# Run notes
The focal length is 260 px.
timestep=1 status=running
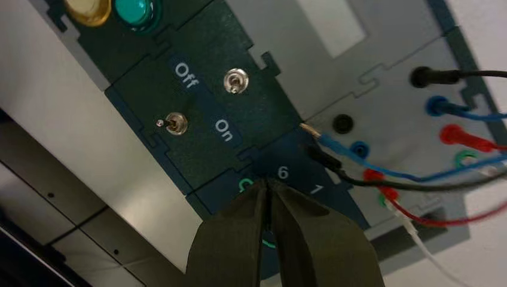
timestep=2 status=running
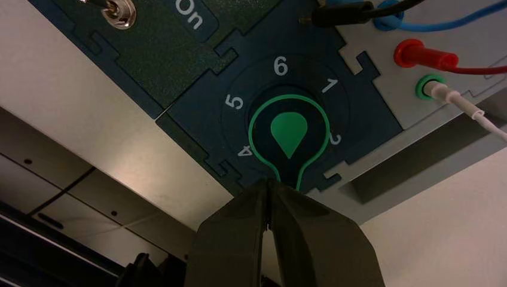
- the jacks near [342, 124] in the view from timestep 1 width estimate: 14 mm
